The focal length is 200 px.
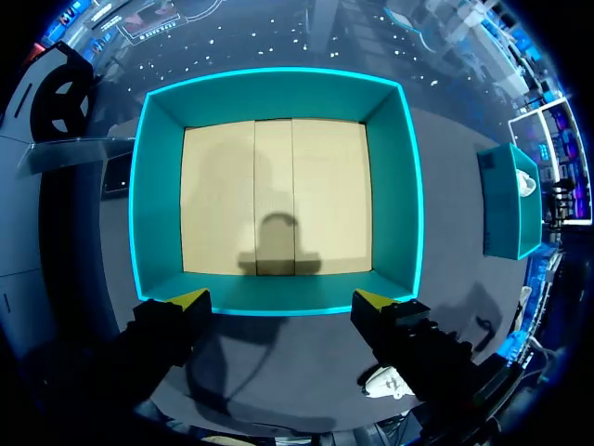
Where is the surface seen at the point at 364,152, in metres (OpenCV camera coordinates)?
(0.139, -0.131, 0.335)

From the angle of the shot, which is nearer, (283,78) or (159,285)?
(283,78)

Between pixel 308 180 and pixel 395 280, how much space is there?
8.53 inches

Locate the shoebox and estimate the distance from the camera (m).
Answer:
(274, 83), 0.220 m

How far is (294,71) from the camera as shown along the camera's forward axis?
195 millimetres

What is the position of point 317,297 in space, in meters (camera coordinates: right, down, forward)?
(0.034, 0.094, 0.232)

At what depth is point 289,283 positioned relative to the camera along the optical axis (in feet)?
0.96

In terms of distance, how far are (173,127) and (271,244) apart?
278 mm

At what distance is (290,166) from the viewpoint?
331 mm

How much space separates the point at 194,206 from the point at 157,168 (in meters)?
0.10

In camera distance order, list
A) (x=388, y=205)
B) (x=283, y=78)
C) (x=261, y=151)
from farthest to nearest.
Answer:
(x=261, y=151), (x=388, y=205), (x=283, y=78)

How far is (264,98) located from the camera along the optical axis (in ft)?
0.84

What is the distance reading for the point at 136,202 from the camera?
7.93 inches

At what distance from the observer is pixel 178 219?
322 mm

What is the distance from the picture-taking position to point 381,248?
303 mm

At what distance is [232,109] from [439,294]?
59.0 cm

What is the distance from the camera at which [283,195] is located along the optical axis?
1.090 ft

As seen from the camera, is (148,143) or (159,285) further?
(159,285)
